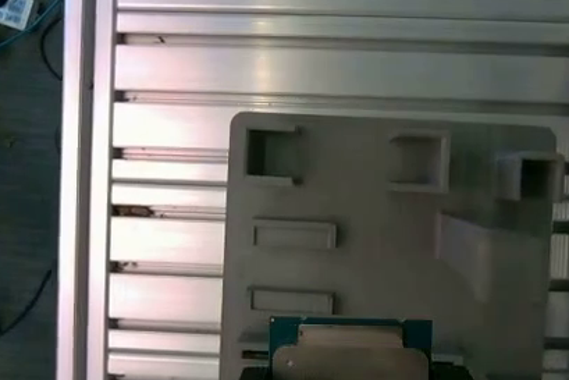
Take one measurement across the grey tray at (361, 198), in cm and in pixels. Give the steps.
True size: about 21.8 cm
Edges: (224, 259), (548, 274)
Size in pixels = sqrt((548 - 224)^2 + (274 - 259)^2) = 324 px
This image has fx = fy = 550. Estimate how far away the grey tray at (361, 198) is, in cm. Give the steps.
Depth = focal length * true size / size in pixels = 550 * 21.8 / 324 = 37.0 cm
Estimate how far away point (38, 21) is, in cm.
122.3
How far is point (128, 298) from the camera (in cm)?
38.4
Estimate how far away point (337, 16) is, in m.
0.377
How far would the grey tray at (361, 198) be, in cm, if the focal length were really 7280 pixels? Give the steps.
Depth = focal length * true size / size in pixels = 7280 * 21.8 / 324 = 489.8 cm
